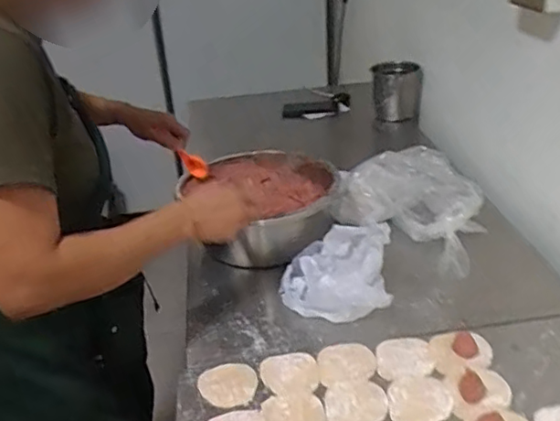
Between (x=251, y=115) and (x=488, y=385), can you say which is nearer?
(x=488, y=385)

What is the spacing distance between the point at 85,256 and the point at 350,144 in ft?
3.651

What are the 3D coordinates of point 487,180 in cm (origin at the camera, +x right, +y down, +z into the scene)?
(45.0, -6.5, 128.0)

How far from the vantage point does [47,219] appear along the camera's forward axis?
2.130ft

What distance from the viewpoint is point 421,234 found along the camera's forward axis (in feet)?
3.456

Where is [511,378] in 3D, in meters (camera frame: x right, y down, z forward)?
(0.296, 0.214, 0.753)

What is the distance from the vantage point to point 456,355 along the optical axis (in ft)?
2.596

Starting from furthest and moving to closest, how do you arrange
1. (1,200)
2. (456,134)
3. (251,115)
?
(251,115), (456,134), (1,200)

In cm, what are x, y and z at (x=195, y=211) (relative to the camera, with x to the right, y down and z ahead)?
(-11.4, 0.2, 78.9)

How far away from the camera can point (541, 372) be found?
0.762 m

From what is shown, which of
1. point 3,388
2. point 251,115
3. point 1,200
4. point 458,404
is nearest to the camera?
point 1,200

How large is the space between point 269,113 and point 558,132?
0.756 metres

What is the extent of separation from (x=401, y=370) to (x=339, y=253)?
0.237m

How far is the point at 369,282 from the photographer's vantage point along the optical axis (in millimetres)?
875

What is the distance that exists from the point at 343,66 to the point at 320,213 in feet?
4.577

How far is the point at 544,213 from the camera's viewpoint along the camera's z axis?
45.74 inches

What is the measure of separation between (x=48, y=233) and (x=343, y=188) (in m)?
0.603

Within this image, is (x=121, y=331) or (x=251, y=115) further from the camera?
(x=251, y=115)

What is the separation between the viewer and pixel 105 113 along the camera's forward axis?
1038 mm

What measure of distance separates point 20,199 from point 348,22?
67.67 inches

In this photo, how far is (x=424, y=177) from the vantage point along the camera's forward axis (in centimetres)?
105.1

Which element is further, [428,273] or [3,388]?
[428,273]

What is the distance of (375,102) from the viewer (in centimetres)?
157.4
